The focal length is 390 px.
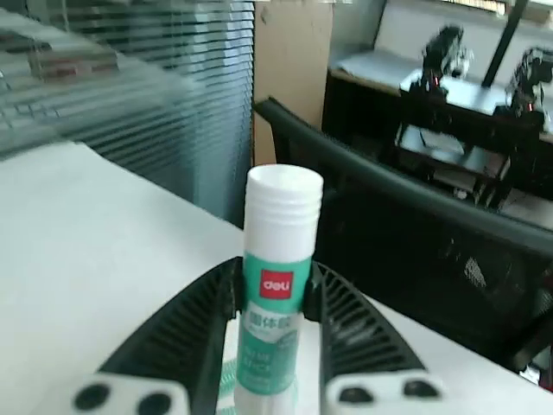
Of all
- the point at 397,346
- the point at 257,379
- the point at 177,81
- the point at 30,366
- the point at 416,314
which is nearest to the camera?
the point at 397,346

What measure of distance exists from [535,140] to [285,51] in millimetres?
919

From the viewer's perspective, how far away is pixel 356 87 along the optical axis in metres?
1.819

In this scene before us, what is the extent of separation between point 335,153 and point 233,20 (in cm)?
89.5

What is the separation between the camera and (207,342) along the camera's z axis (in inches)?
3.57

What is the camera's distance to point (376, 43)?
231.8 centimetres

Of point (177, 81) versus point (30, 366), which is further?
point (177, 81)

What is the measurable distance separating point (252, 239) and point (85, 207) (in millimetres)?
617

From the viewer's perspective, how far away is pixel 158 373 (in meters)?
0.081

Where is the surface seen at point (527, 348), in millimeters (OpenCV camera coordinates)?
(321, 187, 518)

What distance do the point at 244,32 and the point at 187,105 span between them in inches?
12.91

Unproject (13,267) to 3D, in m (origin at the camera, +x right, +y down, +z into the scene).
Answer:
(-0.360, 0.079, 0.515)

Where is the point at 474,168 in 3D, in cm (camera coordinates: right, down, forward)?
(66.0, -13.9, 136.9)

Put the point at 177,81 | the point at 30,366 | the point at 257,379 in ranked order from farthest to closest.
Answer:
the point at 177,81 > the point at 30,366 > the point at 257,379

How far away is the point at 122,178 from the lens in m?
0.740

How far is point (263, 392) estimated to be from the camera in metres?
0.140

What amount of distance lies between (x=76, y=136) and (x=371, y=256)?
0.722 m

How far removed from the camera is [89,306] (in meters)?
0.478

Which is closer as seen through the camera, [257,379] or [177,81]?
[257,379]

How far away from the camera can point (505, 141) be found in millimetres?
1316

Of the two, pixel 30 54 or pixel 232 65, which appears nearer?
pixel 30 54

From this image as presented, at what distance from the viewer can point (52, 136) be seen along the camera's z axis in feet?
2.785

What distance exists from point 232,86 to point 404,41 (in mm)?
1360
